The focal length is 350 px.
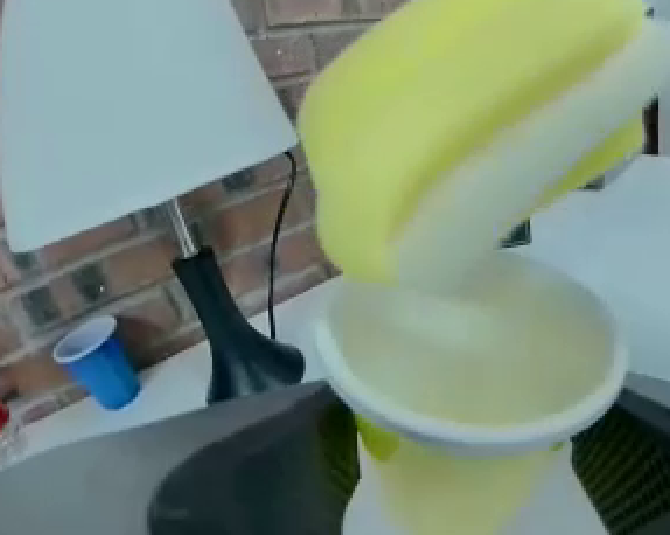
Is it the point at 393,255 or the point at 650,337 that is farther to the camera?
the point at 650,337

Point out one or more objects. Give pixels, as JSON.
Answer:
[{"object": "blue cup", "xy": [99, 365]}, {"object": "small yellow cup", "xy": [463, 410]}]

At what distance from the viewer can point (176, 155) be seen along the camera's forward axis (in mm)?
172

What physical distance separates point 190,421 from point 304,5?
45.8 cm

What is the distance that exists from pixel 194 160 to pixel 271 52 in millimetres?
281

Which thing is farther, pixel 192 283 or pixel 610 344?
pixel 192 283

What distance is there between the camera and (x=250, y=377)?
0.312m

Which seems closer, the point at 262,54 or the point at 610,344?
the point at 610,344

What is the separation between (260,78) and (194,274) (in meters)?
0.154

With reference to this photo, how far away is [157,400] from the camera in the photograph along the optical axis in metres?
0.367

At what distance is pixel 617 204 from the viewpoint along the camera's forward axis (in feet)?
1.311

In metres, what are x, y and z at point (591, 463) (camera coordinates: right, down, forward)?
(0.056, 0.051, 0.067)

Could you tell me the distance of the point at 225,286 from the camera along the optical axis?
0.312 m

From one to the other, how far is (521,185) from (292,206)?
41.0 centimetres

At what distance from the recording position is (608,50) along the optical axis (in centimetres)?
4.0

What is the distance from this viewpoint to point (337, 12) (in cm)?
39.0

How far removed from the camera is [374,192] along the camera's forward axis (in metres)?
0.059

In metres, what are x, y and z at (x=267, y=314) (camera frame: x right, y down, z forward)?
(-0.083, 0.057, 0.457)
